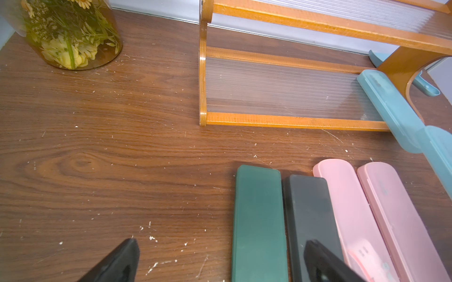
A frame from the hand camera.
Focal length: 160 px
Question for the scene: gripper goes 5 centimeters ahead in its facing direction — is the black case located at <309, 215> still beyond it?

yes

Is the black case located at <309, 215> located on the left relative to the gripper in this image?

no

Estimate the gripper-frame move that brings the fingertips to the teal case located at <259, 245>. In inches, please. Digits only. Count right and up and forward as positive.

1.7, -4.2, 2.8

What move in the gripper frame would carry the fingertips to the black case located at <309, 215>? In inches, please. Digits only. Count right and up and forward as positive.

4.9, -3.8, 4.2

